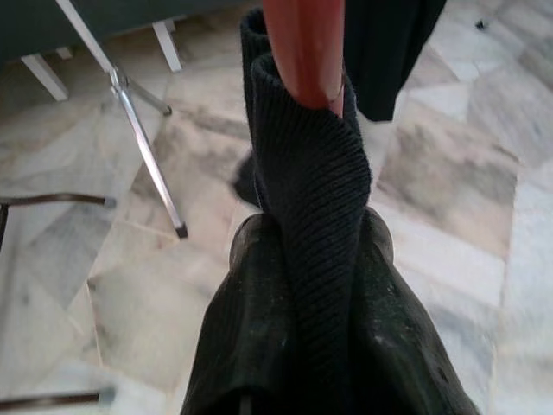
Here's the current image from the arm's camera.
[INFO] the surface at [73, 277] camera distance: 798mm.
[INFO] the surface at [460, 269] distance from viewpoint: 729mm.
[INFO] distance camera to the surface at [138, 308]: 746mm.
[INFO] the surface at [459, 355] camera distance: 646mm.
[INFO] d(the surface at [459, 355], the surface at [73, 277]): 836mm.
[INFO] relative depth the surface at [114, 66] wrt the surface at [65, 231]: -176mm.
